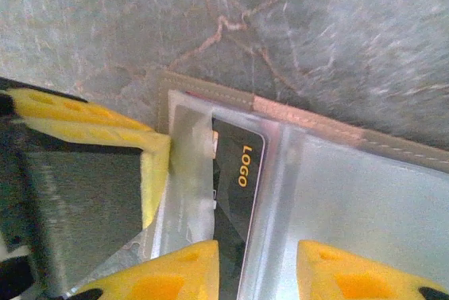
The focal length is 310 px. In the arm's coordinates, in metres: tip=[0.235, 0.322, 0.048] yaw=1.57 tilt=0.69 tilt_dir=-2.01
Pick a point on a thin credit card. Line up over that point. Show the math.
Thin credit card: pixel (239, 147)
Going straight down, the gripper lands at: (306, 218)
Gap right in the picture ≈ -0.028 m
Gap up in the picture ≈ 0.025 m
Picture right, in the arm's axes = (cos(yaw), sin(yaw)) = (cos(1.57), sin(1.57)) = (0.001, 1.000)
Picture up, in the arm's axes = (-sin(yaw), cos(yaw)) = (-1.000, 0.001)
Move = gap right * picture right + gap up * picture up = -0.028 * (0.001, 1.000) + 0.025 * (-1.000, 0.001) = (-0.025, -0.028) m
Goal = tip + move = (0.235, 0.322) + (-0.025, -0.028) = (0.210, 0.294) m
Length of the move = sqrt((-0.025)^2 + (-0.028)^2) = 0.038 m
Lined up before moving (within 0.02 m)? 0.038 >= 0.02, so no
